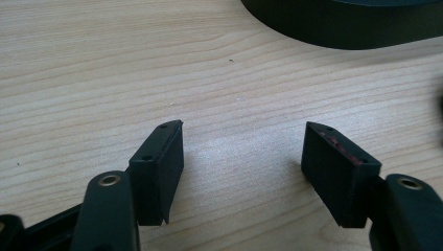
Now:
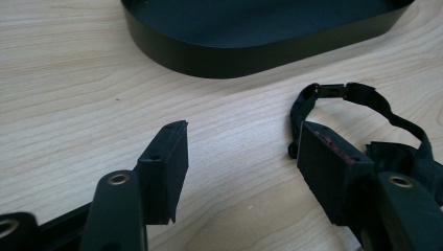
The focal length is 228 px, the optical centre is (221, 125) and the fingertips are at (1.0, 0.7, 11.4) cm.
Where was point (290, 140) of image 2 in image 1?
[441, 126]
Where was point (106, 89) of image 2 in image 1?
[218, 49]
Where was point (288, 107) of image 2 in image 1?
[436, 87]
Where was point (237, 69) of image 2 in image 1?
[364, 40]
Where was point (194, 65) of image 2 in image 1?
[312, 32]
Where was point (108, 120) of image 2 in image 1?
[222, 80]
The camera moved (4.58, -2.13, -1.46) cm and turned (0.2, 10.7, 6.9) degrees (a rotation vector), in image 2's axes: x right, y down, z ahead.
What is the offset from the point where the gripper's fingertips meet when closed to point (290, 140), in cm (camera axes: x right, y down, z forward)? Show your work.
Match in image 1: (441, 126)
Lens distortion: small
Corrected for the turn = (441, 126) rotated by (-0.2, -10.7, -6.9) degrees = (370, 106)
Disparity in x = 370 - 290 = 80 px
Pixels from centre = 370 - 221 = 149 px
Depth = (focal length * move right - pixels from centre * move ahead) / disparity = (228 * 4.58 - 149 * (-1.46)) / 80 = (1044.24 - (-217.54)) / 80 = 1261.78 / 80 = 15.8 cm
Right of the camera = (x - centre x) * depth / focal length = (290 - 221) * 15.8 / 228 = 4.8 cm
Down from the camera = (y - centre y) * depth / focal length = (140 - 125) * 15.8 / 228 = 1.0 cm
From the fingertips = (right, down, depth) - fingertips = (4.8, 1.0, 15.8) - (1.0, 0.7, 11.4) = (3.8, 0.3, 4.4) cm
Is that point where the fingertips would close? no
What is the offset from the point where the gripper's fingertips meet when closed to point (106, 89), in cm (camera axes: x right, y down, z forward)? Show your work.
Match in image 1: (218, 49)
Lens distortion: small
Corrected for the turn = (218, 49) rotated by (-0.2, -10.7, -6.9) degrees = (166, 52)
Disparity in x = 166 - 106 = 60 px
Pixels from centre = 166 - 221 = -55 px
Depth = (focal length * move right - pixels from centre * move ahead) / disparity = (228 * 4.58 - (-55) * (-1.46)) / 60 = (1044.24 - 80.3) / 60 = 963.94 / 60 = 16.1 cm
Right of the camera ~ -8.3 cm
Down from the camera ~ -2.6 cm
From the fingertips = (right, down, depth) - fingertips = (-8.3, -2.6, 16.1) - (1.0, 0.7, 11.4) = (-9.3, -3.3, 4.7) cm
Is that point where the fingertips would close? no
